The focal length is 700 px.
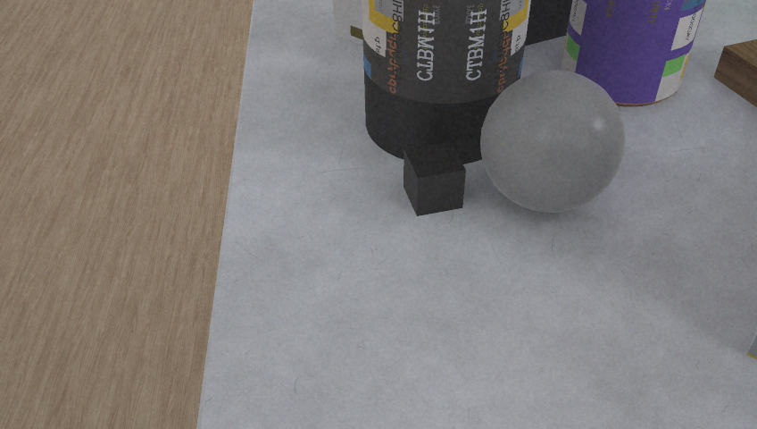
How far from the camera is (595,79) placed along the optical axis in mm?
420

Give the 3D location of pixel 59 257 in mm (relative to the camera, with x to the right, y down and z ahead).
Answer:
(-744, 101, 1629)

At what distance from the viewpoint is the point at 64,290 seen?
5.083 feet

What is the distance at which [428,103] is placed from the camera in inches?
14.16

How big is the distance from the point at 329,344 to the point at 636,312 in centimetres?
13.3

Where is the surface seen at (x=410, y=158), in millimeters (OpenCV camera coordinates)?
(16, -28, 349)

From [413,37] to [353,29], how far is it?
0.16 m

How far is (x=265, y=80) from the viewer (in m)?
0.46

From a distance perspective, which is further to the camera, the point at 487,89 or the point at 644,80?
the point at 644,80

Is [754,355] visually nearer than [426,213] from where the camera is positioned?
Yes

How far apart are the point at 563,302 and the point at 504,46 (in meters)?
0.13

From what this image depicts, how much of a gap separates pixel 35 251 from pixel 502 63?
5.141 feet

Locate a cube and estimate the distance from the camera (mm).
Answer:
(434, 178), 340 mm

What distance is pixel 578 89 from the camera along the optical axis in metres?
0.31

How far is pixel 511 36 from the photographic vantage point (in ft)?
1.14

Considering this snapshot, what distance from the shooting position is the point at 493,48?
34.4cm

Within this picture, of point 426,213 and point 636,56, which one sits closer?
point 426,213

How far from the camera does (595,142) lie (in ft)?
1.01
